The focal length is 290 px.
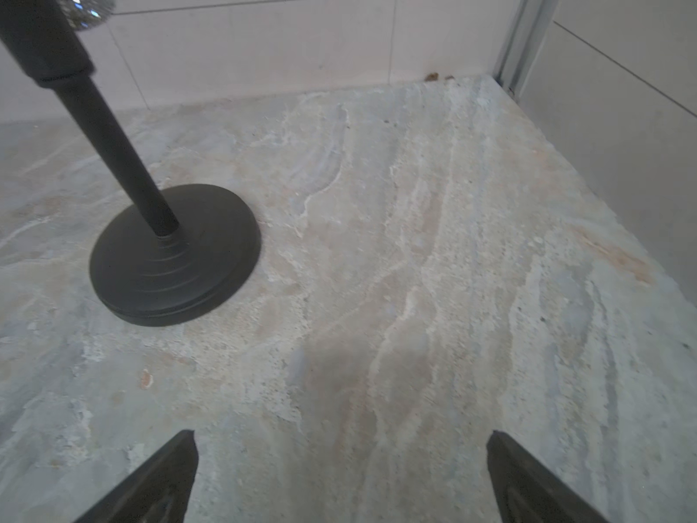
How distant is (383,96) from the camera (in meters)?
0.359

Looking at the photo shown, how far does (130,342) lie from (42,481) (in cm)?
7.1

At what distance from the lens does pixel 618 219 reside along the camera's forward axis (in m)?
0.238

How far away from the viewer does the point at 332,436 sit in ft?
0.484

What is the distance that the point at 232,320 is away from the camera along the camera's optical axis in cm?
18.8

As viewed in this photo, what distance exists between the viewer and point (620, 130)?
0.282 m

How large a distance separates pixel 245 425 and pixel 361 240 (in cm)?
13.8

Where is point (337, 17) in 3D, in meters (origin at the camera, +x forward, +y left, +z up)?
(0.349, 0.013, 0.259)

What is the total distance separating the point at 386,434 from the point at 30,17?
224mm

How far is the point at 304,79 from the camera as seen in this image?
15.24 inches

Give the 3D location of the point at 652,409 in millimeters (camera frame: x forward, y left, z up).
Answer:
(156, -160, -73)

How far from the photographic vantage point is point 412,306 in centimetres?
19.2

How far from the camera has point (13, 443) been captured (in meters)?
0.145

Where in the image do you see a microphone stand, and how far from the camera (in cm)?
(174, 258), 19.9 cm

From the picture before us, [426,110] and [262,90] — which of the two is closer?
[426,110]

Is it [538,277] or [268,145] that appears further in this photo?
[268,145]

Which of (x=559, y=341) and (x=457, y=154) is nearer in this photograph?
(x=559, y=341)

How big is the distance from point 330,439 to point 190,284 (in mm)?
125
